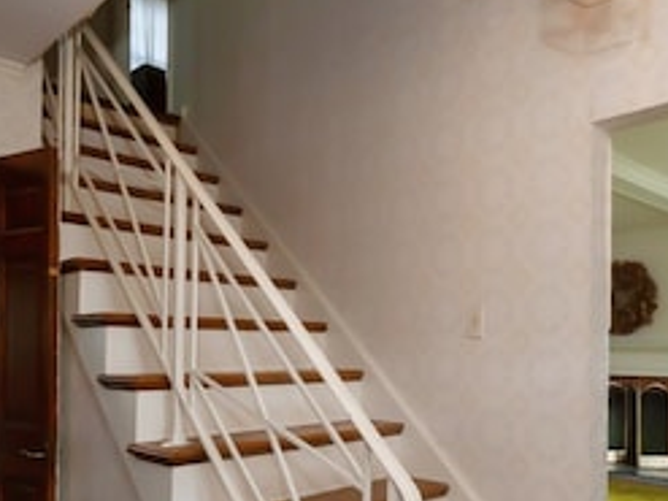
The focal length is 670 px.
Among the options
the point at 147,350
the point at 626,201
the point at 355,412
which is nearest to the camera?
the point at 355,412

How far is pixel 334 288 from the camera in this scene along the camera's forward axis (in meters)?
3.05

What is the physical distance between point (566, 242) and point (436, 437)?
2.98 feet

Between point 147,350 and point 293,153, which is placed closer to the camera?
point 147,350

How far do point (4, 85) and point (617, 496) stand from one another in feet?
16.3

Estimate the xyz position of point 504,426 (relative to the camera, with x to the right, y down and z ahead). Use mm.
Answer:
(602, 615, 2208)

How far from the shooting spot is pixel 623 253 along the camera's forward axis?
640cm

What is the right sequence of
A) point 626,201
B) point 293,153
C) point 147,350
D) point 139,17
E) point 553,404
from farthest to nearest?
point 139,17, point 626,201, point 293,153, point 147,350, point 553,404

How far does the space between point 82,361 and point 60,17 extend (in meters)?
1.20

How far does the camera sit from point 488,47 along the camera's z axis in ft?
7.95

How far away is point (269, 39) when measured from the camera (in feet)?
11.9

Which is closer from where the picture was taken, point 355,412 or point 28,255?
point 355,412

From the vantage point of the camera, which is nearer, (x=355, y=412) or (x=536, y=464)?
(x=355, y=412)

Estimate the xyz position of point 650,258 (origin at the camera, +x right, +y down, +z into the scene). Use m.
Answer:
(3.14, 0.08, 6.18)

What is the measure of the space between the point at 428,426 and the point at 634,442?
14.5ft

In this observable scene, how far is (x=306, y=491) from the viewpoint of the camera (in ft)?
7.82

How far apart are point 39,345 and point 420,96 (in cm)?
173

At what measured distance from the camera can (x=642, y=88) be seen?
191 centimetres

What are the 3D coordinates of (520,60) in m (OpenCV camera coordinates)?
(0.66, -0.64, 2.30)

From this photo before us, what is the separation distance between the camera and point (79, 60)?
3448mm

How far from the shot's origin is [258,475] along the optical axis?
229 centimetres

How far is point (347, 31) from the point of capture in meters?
3.09

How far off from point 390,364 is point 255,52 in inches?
73.3
